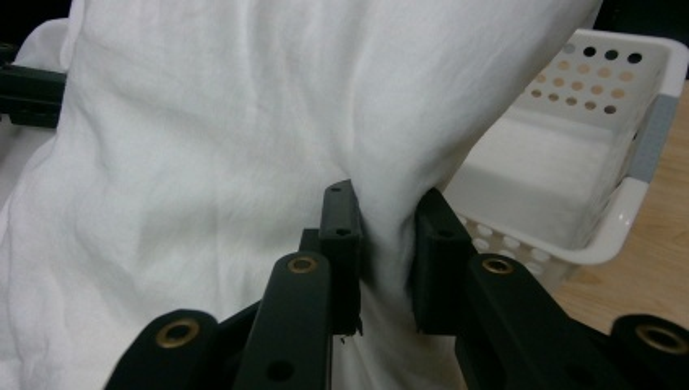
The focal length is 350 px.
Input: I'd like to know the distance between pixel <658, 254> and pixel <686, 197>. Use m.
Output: 0.060
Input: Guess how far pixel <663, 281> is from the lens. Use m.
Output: 0.226
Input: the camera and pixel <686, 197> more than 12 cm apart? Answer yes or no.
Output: yes
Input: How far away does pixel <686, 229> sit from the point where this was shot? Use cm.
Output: 24.5
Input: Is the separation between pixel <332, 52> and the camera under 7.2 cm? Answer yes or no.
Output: no
